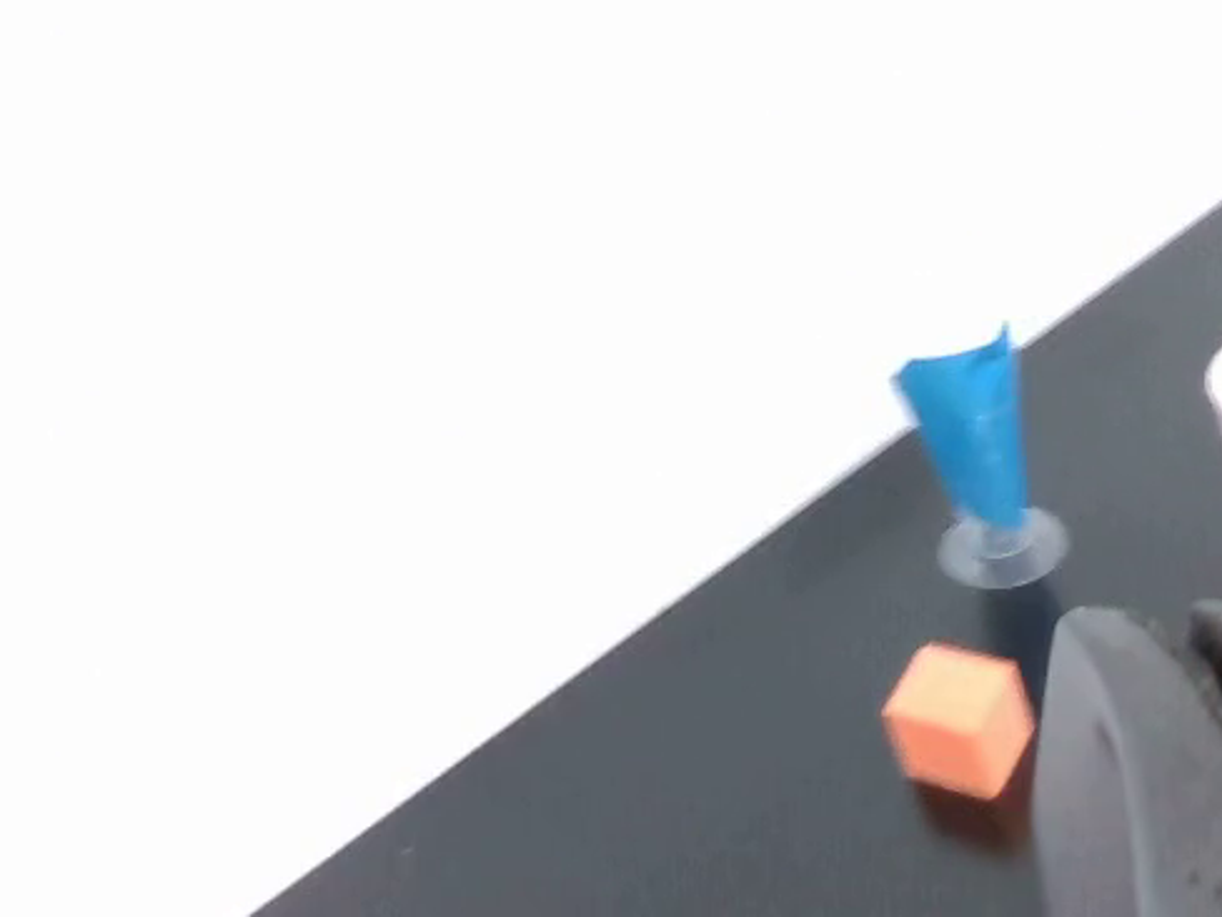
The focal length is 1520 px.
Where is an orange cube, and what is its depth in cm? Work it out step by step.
Location: (957, 715)
Edge pixels: (939, 784), (976, 654)
Apparent span = √((976 − 939)² + (784 − 654)²) = 135 px
Actual span ≈ 5.1 cm
Depth = focal length × actual span / apparent span = 1520 × 5.1 / 135 = 57.4 cm
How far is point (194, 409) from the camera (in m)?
0.552
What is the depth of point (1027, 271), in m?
0.758
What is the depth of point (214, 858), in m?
0.626
